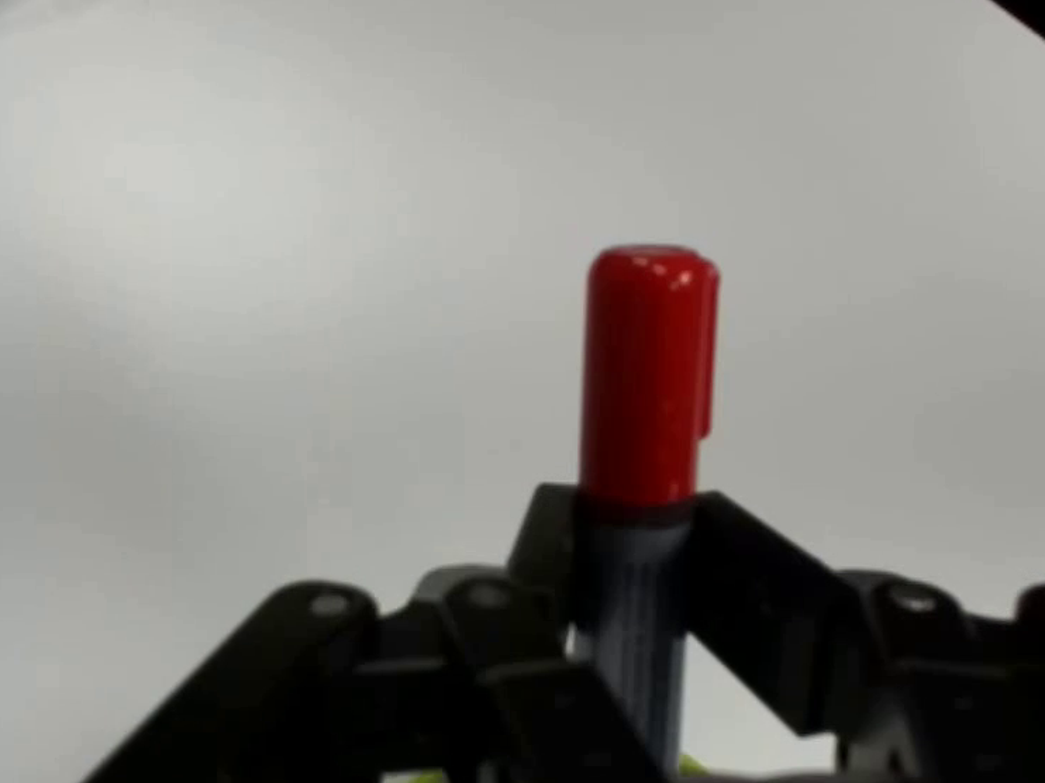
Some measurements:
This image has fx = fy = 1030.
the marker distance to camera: 15 cm
